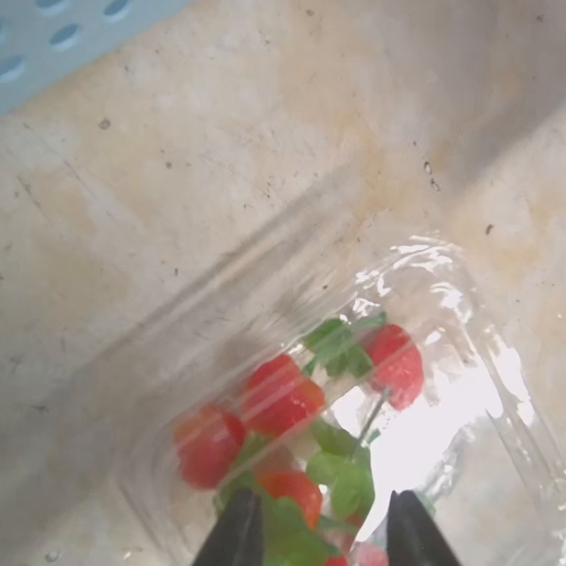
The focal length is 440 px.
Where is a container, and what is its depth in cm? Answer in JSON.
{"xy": [295, 417], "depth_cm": 11.7}
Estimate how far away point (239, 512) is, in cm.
8.4
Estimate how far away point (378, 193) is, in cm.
15.7
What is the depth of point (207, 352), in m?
0.131
